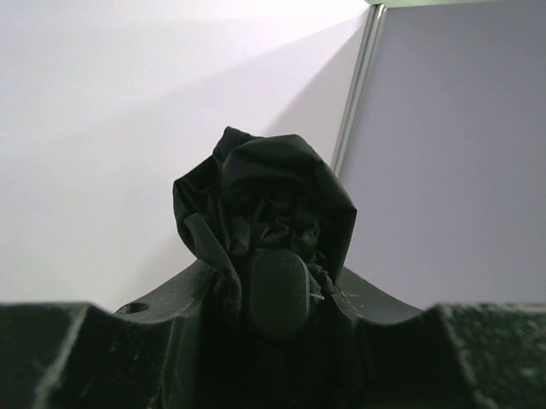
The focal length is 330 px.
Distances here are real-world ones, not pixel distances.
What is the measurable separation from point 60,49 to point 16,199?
8.76 inches

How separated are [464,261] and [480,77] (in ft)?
1.370

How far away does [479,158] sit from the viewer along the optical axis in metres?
0.743

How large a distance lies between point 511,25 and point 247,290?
2.835 feet

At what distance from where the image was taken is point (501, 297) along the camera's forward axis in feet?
2.405

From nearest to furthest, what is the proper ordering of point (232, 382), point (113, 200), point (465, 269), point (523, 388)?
point (523, 388), point (232, 382), point (113, 200), point (465, 269)

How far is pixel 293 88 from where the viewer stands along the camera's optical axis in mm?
780

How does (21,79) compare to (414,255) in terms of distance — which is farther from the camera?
(414,255)

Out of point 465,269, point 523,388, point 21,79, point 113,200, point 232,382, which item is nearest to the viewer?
point 523,388

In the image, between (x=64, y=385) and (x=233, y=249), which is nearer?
(x=64, y=385)

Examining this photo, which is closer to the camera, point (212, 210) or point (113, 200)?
point (212, 210)

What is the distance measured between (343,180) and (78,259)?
2.349 feet

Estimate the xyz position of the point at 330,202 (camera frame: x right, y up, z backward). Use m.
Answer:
(0.018, 0.002, -0.108)

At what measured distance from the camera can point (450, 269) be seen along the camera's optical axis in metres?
0.803

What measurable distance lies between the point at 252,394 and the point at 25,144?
20.70 inches

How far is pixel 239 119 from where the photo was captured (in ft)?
2.308

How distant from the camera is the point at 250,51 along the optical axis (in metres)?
0.662

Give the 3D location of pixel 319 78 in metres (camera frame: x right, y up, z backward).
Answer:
(0.108, 0.320, -0.827)

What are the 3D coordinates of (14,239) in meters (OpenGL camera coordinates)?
(-0.391, -0.049, -0.494)

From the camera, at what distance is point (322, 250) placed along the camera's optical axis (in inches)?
4.15

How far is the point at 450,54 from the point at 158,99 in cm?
66.0

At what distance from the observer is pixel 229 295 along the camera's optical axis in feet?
0.321

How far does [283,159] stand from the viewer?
112 mm
